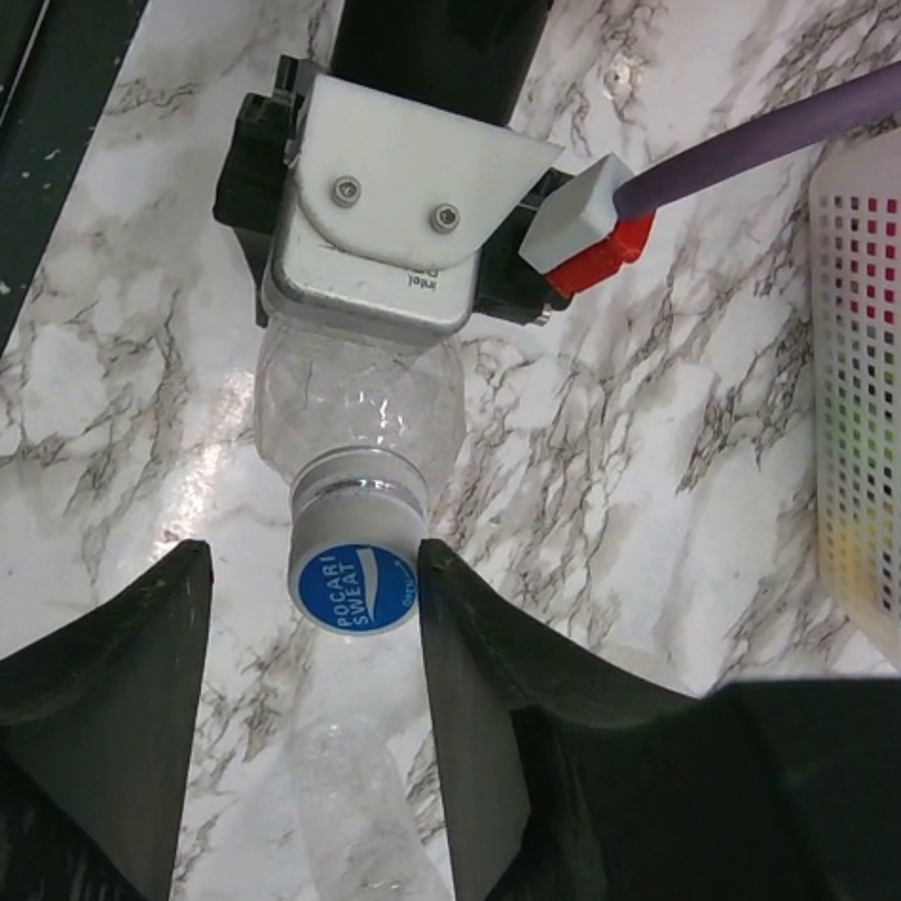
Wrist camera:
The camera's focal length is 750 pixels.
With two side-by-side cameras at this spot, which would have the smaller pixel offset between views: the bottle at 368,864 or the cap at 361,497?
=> the bottle
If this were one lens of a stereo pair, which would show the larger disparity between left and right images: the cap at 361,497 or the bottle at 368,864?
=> the cap
